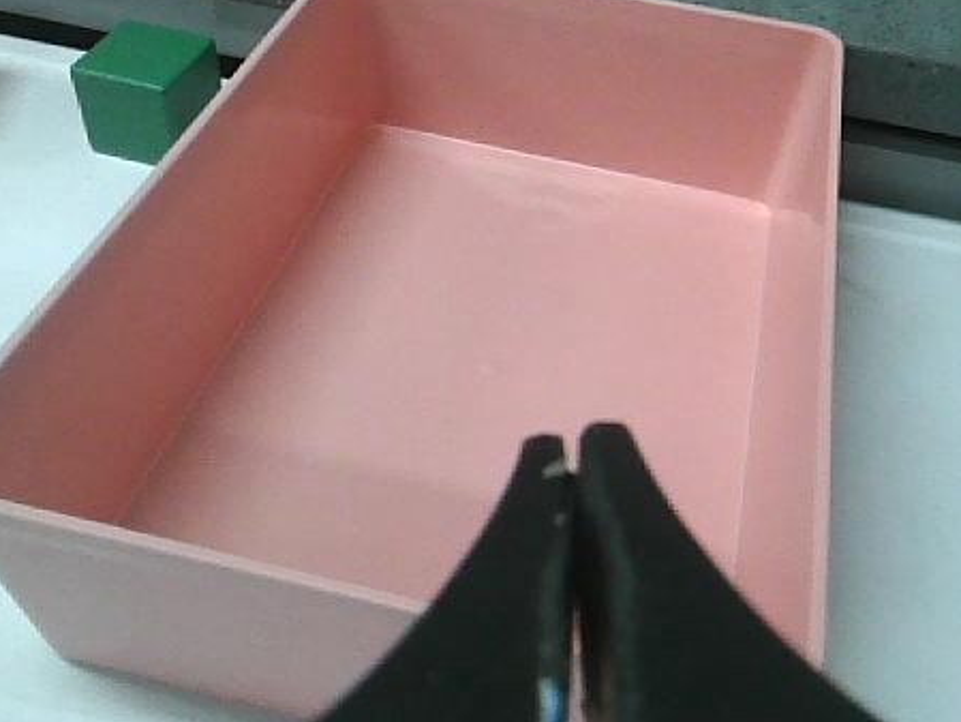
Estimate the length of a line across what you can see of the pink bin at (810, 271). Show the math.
Real size ≈ 24.5 cm
Opposite edges: (28, 321), (831, 345)
Size in the image = √((831 - 28)² + (345 - 321)²) = 803 px
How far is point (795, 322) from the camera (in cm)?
38.8
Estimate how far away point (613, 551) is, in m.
0.087
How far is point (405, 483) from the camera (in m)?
0.384
